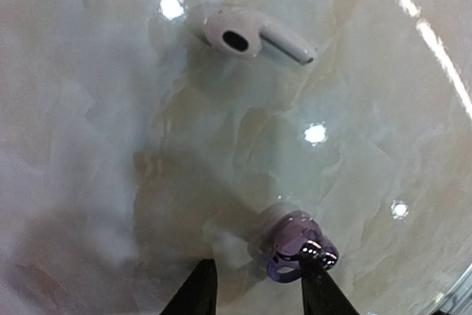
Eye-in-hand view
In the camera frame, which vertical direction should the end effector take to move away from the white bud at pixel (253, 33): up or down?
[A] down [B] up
A
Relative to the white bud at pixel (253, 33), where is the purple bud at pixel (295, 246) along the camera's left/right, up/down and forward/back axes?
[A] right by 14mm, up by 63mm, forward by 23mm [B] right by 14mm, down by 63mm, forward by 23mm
B
